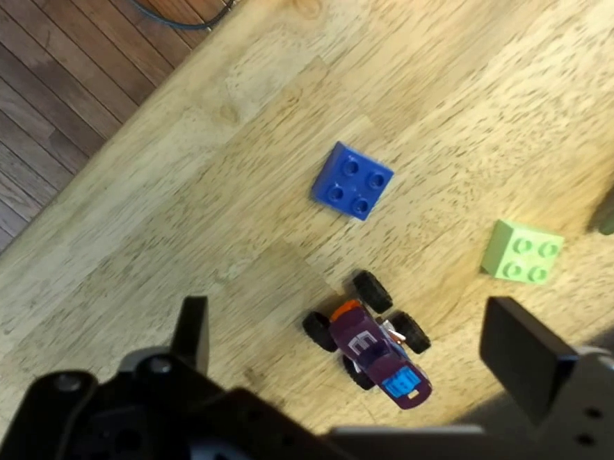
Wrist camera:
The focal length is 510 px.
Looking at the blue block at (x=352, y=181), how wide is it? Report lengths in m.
Roughly 0.036 meters
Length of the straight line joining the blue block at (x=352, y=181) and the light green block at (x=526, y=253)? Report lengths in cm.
Roughly 11.2 centimeters
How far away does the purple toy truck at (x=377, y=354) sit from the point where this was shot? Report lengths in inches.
Roughly 11.6 inches
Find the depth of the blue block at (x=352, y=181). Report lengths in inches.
Roughly 11.0 inches
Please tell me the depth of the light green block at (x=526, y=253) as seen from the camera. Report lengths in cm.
Roughly 29.5 centimeters
